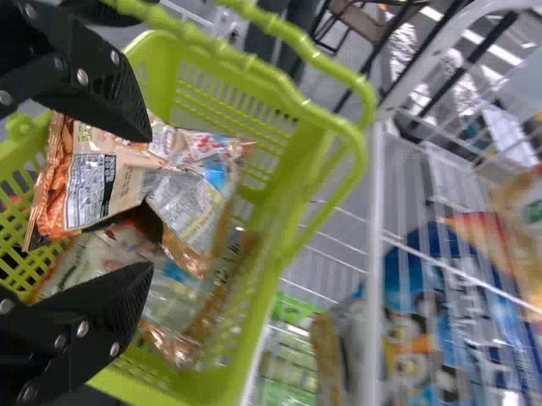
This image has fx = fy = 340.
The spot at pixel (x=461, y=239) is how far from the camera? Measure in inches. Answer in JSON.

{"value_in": 15.4}

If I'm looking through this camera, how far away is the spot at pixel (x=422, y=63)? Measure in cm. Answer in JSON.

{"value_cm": 34.9}

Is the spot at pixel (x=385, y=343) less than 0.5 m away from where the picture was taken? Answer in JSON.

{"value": true}

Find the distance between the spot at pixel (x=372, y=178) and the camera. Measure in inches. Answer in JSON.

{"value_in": 13.1}

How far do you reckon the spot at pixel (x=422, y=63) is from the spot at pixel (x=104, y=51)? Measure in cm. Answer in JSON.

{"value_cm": 32.7}

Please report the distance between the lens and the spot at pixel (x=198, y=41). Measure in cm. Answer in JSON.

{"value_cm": 18.3}

